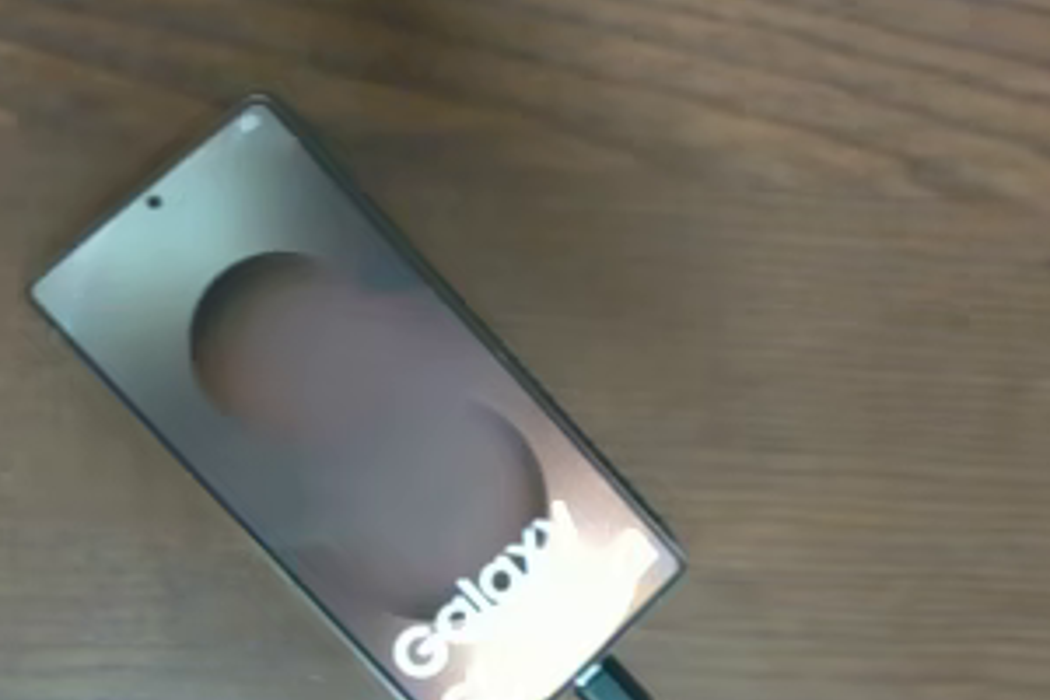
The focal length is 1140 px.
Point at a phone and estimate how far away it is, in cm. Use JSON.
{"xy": [246, 299], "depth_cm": 27.6}
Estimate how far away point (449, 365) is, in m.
0.28
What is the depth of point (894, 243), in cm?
32.5
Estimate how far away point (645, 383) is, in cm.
30.6
